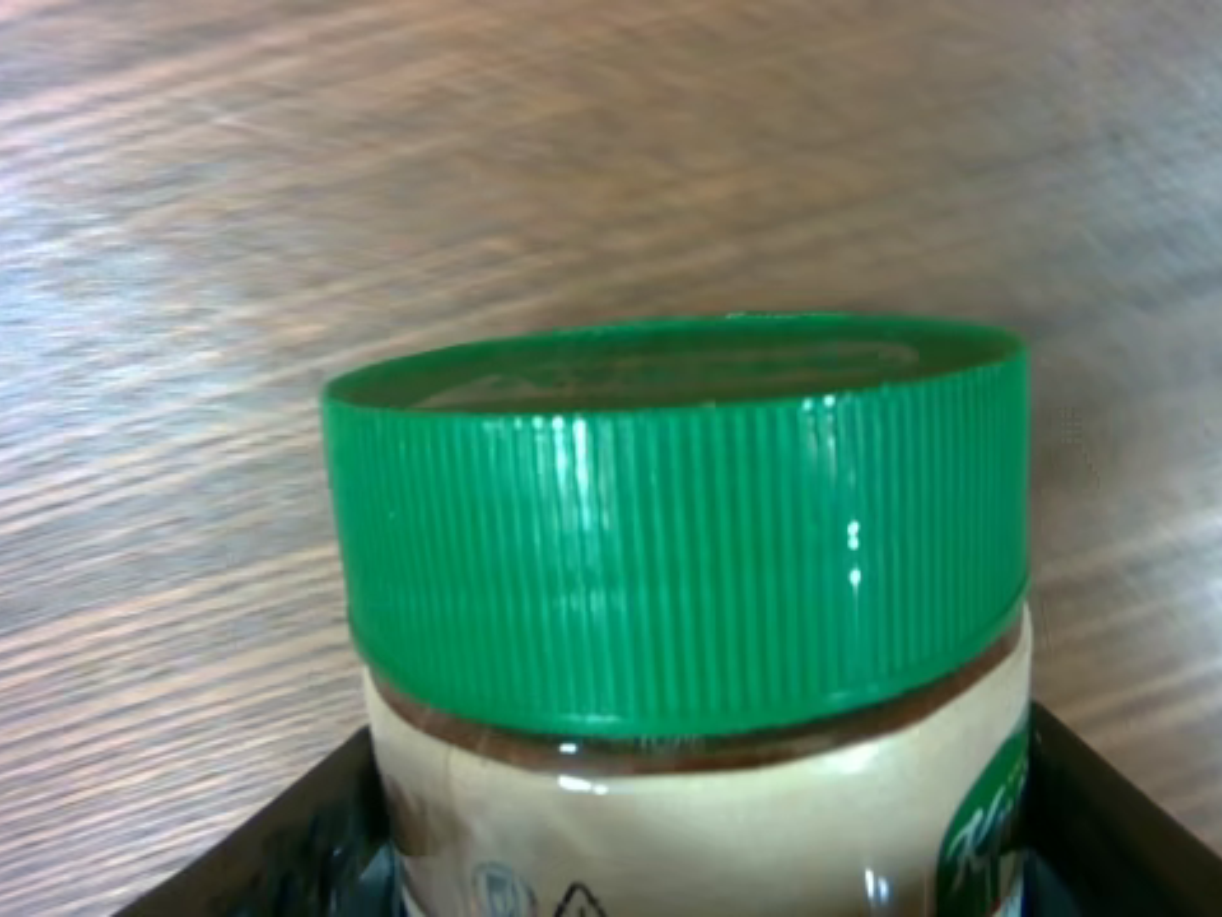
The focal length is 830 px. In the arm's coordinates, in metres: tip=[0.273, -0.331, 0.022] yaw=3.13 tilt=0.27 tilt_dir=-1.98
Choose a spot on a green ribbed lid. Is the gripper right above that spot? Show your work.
Green ribbed lid: at (675, 523)
Going straight down, the gripper lands at: (690, 638)
Offset right in the picture ≈ -0.005 m
Offset up in the picture ≈ 0.035 m
Picture right, in the arm's axes = (cos(yaw), sin(yaw)) = (cos(3.13), sin(3.13)) = (-1.000, 0.012)
Picture up, in the arm's axes = (-sin(yaw), cos(yaw)) = (-0.012, -1.000)
Move = offset right × picture right + offset up × picture up = -0.005 × (-1.000, 0.012) + 0.035 × (-0.012, -1.000) = (0.005, -0.035) m
New position = tip + move = (0.273, -0.331) + (0.005, -0.035) = (0.278, -0.366) m
Length of the move = √(0.005² + (-0.035)²) = 0.035 m
Lined up (within 0.02 m)? 0.035 ≥ 0.02, so no
